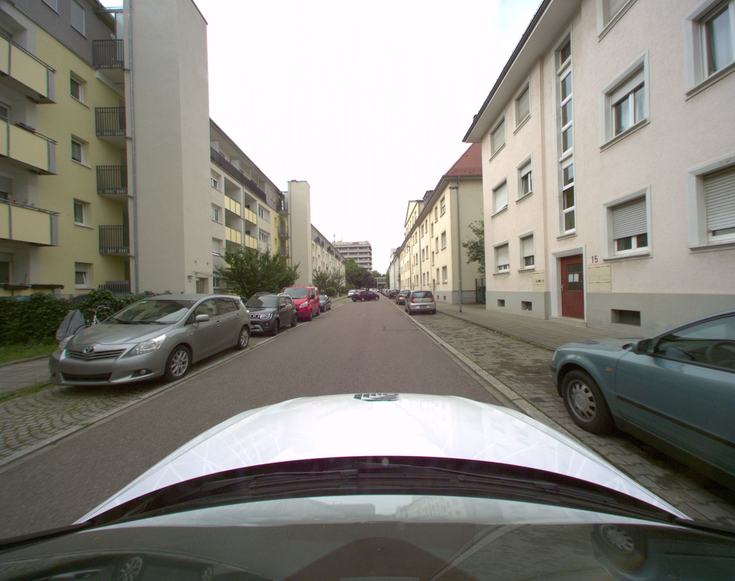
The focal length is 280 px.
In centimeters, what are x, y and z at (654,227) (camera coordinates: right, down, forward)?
(648, -138, 633)

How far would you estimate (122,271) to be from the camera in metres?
14.2

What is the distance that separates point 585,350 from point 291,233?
123 feet

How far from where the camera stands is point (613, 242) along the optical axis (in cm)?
765

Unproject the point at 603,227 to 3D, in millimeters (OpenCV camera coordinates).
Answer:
(6473, -1698, 7714)

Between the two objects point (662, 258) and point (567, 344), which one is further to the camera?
point (662, 258)

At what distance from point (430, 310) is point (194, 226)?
13.4 meters

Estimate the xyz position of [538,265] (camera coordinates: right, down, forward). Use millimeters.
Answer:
(6541, -921, 10850)

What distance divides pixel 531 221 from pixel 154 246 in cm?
1686

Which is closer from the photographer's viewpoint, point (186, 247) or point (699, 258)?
point (699, 258)

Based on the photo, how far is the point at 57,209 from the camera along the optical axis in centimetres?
1136

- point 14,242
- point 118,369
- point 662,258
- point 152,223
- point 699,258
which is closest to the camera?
point 118,369

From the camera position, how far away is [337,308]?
25404 millimetres

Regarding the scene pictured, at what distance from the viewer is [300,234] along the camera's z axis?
37.2 meters

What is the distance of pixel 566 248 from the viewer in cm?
934

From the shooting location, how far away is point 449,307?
19297 millimetres

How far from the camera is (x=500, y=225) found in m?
14.1

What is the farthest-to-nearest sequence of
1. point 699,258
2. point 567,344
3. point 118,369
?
point 699,258 → point 118,369 → point 567,344

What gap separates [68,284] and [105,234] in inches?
113

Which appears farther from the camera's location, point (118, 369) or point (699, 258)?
point (699, 258)

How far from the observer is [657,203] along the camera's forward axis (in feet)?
20.5

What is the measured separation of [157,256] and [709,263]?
1831cm

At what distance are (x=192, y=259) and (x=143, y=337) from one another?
33.7ft
